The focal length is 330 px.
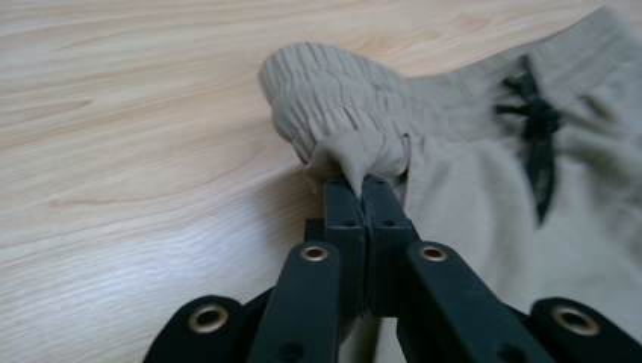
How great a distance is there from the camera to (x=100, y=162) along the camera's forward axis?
158 millimetres

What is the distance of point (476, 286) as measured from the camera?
0.06 m

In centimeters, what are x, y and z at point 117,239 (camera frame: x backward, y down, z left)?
(-14.1, 2.5, 8.8)

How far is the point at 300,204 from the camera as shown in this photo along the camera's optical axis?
0.17 metres

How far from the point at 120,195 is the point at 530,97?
0.855ft

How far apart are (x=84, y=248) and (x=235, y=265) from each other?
0.206ft

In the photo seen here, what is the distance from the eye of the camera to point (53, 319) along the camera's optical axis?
12.2cm

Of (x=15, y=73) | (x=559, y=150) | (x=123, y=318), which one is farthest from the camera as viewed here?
(x=559, y=150)

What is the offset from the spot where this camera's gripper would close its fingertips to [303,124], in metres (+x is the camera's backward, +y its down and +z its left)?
(-0.021, -0.031, 0.017)

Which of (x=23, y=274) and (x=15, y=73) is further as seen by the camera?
(x=15, y=73)

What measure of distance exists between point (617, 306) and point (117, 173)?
0.847 feet

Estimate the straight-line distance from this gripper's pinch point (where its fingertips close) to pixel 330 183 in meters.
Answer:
0.009

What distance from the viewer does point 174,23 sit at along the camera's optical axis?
22.3 centimetres

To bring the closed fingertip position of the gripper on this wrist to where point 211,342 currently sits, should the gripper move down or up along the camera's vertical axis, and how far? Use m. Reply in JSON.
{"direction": "down", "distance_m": 0.018}

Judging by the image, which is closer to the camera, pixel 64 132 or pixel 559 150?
pixel 64 132

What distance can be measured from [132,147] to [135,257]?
0.06 m

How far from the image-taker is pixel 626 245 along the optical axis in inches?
7.38

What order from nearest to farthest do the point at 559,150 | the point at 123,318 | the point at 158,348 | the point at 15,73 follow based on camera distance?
the point at 158,348
the point at 123,318
the point at 15,73
the point at 559,150

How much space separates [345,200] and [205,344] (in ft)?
0.18

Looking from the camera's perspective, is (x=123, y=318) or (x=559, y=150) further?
(x=559, y=150)

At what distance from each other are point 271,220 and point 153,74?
11.8 centimetres

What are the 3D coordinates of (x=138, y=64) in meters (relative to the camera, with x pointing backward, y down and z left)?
(-0.197, -0.071, 0.110)

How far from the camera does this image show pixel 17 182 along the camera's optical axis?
5.75 inches

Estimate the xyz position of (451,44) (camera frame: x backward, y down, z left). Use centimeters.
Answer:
(-27.3, -11.5, -10.9)

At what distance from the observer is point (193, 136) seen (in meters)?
0.18

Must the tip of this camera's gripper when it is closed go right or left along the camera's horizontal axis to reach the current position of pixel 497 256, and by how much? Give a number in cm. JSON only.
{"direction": "right", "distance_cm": 8.1}

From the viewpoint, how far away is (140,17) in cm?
22.0
